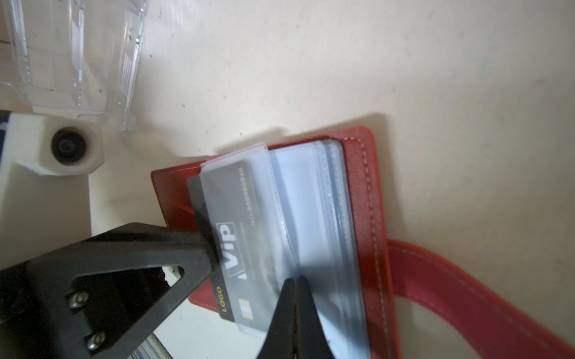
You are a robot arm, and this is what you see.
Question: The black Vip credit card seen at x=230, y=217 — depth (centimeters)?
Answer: 11 cm or so.

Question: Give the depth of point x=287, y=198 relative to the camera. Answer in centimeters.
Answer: About 9 cm.

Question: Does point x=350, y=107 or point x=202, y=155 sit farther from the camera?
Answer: The farther one is point x=202, y=155.

